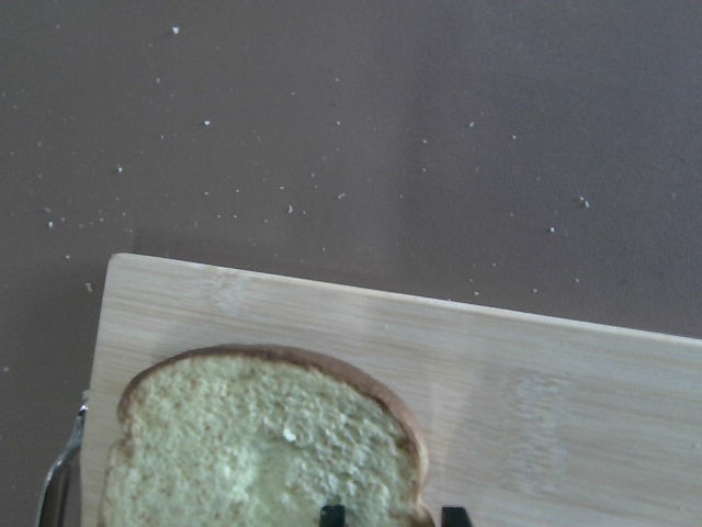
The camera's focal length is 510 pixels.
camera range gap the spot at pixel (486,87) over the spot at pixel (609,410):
27 millimeters
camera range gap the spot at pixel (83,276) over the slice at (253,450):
59 millimeters
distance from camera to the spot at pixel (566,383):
159 millimeters
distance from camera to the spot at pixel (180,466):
164 millimeters
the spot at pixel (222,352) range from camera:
164 millimeters
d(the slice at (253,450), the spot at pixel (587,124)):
155 millimeters
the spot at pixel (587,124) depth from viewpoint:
175 millimeters
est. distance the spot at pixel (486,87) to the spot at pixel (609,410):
116 millimeters
